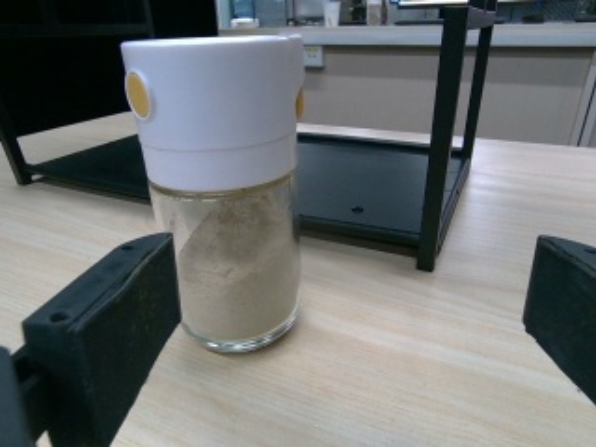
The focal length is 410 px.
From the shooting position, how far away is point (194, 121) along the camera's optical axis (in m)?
0.167

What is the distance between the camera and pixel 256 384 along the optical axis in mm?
216

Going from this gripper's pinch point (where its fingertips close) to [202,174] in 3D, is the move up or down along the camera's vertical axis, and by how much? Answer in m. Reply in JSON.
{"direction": "up", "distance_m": 0.028}

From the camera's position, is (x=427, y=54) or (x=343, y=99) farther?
(x=343, y=99)

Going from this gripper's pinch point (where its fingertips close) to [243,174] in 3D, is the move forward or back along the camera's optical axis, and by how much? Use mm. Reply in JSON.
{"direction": "forward", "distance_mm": 70}

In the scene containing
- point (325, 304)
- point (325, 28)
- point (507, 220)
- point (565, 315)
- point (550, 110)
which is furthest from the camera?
point (325, 28)

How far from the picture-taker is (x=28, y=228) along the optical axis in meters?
0.390

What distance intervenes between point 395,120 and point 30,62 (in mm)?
1244

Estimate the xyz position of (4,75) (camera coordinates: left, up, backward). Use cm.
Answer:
(74.4, 37.7, -105.0)

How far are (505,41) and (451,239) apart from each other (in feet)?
4.194

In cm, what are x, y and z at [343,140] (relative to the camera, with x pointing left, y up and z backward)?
(-6.9, 12.4, -60.7)

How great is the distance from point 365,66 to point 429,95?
0.913 feet

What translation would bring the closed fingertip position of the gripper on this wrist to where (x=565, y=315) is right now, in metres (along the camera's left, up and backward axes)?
(-0.043, -0.013, 0.030)

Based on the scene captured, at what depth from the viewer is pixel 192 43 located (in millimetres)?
151

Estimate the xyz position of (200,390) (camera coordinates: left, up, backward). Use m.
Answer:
(0.051, -0.087, -0.214)

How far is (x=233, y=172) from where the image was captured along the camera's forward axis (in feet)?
0.591

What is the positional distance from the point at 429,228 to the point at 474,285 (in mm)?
53

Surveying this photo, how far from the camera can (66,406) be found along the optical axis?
6.3 centimetres

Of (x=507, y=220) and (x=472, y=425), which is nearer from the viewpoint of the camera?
(x=472, y=425)

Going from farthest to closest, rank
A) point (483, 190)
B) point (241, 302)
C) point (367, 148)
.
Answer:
1. point (367, 148)
2. point (483, 190)
3. point (241, 302)

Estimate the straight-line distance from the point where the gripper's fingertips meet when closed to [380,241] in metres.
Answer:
0.235

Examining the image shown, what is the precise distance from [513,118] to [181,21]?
1234 mm

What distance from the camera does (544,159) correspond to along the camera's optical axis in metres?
0.543

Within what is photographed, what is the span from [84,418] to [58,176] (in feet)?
1.602

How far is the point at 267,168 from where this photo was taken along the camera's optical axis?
18.7 centimetres

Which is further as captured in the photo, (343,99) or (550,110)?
(343,99)

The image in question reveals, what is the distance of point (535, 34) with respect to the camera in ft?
4.144
